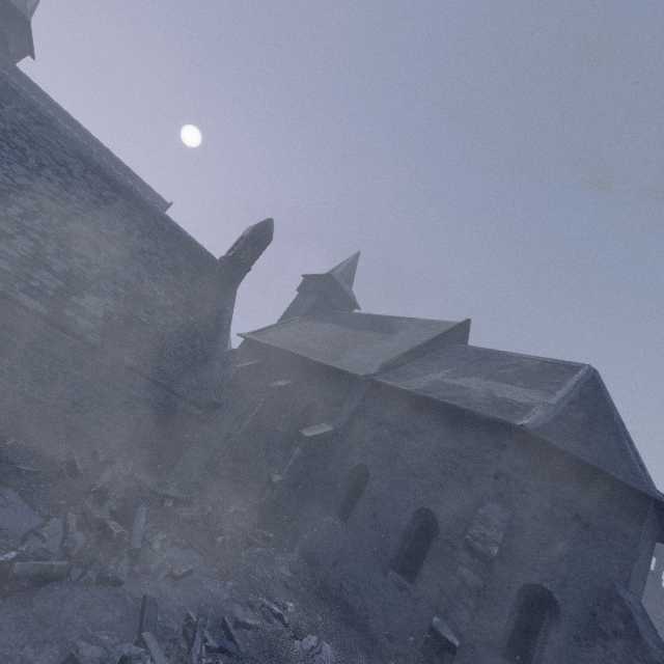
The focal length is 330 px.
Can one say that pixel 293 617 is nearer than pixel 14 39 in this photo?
Yes

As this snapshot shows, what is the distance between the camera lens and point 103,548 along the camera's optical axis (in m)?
6.48

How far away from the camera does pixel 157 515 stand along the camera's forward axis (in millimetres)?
8672

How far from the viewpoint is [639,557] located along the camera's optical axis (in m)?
8.57

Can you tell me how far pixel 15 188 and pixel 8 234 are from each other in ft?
6.87

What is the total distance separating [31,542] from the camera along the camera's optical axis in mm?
5520

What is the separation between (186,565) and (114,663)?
3153mm

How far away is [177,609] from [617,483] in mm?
10868

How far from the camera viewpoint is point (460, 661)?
25.4ft

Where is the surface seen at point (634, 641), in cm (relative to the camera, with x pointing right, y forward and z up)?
(647, 710, -662)

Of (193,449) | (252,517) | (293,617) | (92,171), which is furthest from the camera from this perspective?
(193,449)

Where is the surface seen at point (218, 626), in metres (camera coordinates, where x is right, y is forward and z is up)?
(-2.25, 6.59, -5.83)

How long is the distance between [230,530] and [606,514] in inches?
420

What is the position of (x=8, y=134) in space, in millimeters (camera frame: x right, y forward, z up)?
(-11118, 11422, 6800)

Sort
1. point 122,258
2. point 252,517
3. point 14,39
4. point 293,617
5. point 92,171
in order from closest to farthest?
point 293,617 → point 252,517 → point 122,258 → point 92,171 → point 14,39

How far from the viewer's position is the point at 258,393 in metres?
18.9

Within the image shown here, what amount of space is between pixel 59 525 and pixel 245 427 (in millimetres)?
9407

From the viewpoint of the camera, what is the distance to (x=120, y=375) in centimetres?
1063

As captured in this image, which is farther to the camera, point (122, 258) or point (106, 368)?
point (122, 258)

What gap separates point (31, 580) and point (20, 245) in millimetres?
9046

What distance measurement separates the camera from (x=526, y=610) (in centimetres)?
807

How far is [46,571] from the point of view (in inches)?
205

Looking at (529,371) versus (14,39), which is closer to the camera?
(529,371)
